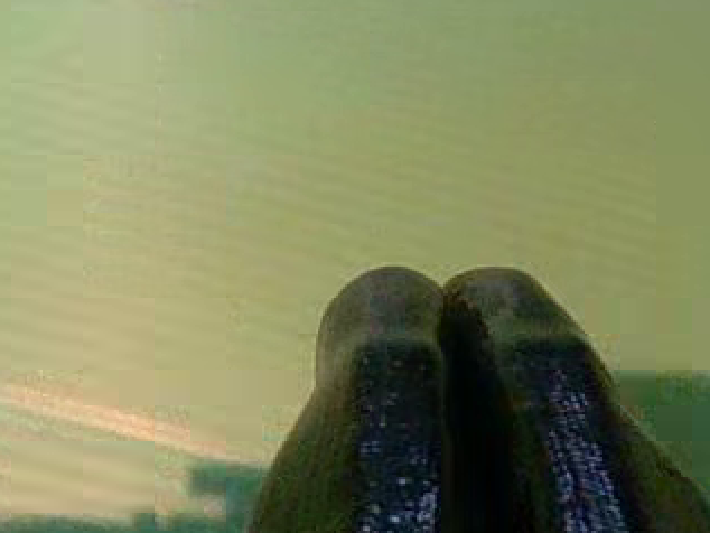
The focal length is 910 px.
Depth-wise, the surface at (10,242) or the surface at (361,350): which comes first? -> the surface at (361,350)
Depth-wise, the surface at (131,164) or the surface at (520,408): which comes first? -> the surface at (520,408)
Depth-wise, the surface at (357,366) or the surface at (655,361): which comes first? -> the surface at (357,366)
Quick one: depth of the surface at (525,446)? -> 6.6 centimetres
